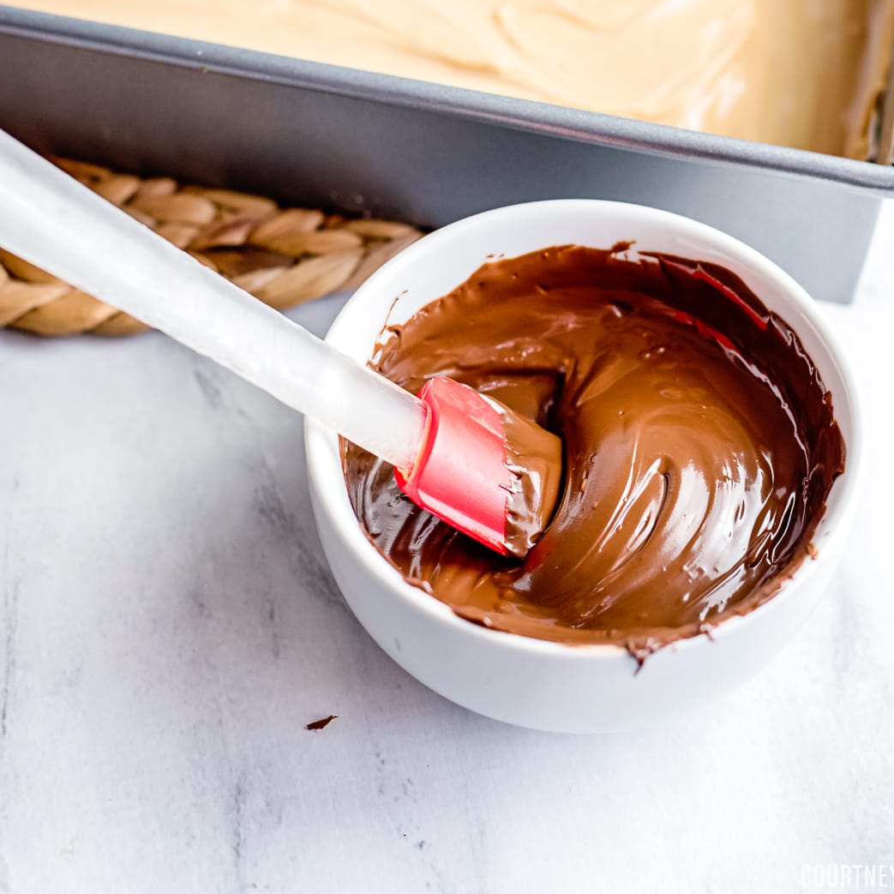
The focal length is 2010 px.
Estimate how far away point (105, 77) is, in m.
0.477
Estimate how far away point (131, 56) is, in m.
0.465
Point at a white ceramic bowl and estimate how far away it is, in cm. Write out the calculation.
Position in the image: (539, 661)
Endpoints: (569, 203), (569, 730)
Span in the image = 730 − 203 = 527 px
Physical span ≈ 9.8 cm
Depth = focal length × physical span / span in the image = 2010 × 9.8 / 527 = 37.4 cm
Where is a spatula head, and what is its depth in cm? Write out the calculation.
Position in the image: (484, 468)
Endpoints: (421, 392), (539, 536)
Span in the image = √((539 − 421)² + (536 − 392)²) = 186 px
Physical span ≈ 3.7 cm
Depth = focal length × physical span / span in the image = 2010 × 3.7 / 186 = 40.0 cm
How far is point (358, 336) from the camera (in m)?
0.407
